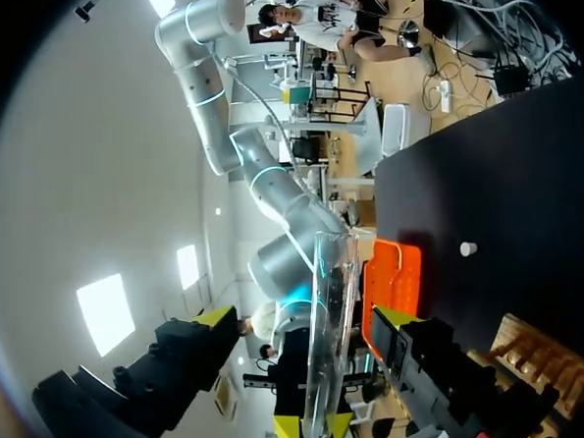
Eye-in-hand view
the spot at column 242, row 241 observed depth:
5.2 meters
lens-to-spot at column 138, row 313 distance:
1.5 meters
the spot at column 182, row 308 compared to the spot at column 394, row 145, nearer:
The spot at column 394, row 145
